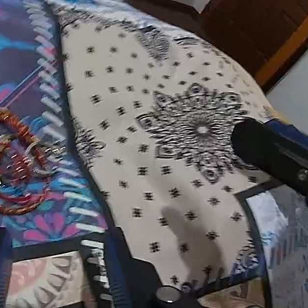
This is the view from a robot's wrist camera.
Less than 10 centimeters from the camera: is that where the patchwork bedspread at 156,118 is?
no
